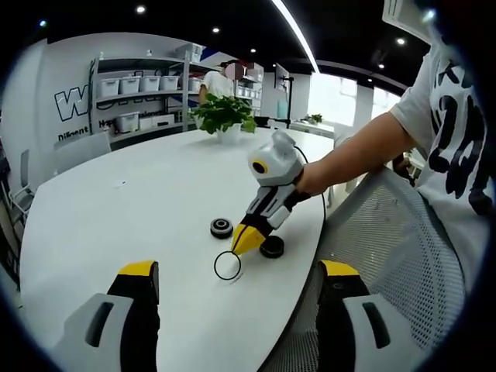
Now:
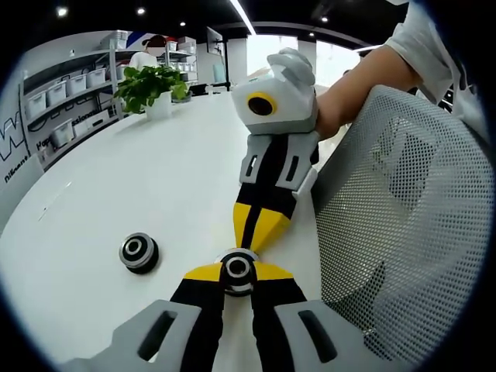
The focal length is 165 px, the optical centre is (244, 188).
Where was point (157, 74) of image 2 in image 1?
[233, 106]
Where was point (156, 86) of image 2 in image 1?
[231, 117]
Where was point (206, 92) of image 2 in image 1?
[268, 126]
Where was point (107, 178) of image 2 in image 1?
[190, 180]
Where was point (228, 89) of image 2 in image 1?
[286, 127]
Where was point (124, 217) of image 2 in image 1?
[208, 208]
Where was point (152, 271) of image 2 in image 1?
[225, 238]
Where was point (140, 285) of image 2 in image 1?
[217, 243]
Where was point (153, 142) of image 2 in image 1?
[226, 164]
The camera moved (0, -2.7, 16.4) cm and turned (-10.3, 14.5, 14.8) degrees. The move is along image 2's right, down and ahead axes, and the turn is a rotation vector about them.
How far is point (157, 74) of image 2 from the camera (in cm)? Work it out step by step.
Same point in image 1: (233, 106)
Lens distortion: too large to triangulate
Depth by eye ≈ 52.9 cm
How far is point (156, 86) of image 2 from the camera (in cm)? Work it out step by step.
Same point in image 1: (231, 117)
Lens distortion: too large to triangulate
Depth by eye ≈ 53.4 cm
